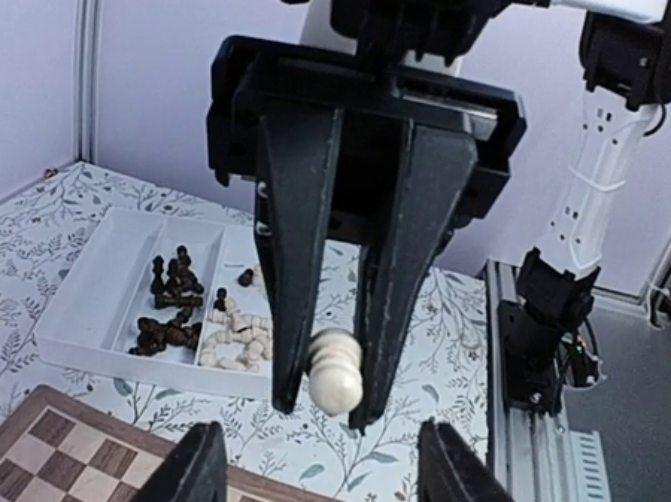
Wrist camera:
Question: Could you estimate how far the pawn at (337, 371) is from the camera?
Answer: 4.3 in

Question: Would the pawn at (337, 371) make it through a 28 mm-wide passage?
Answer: Yep

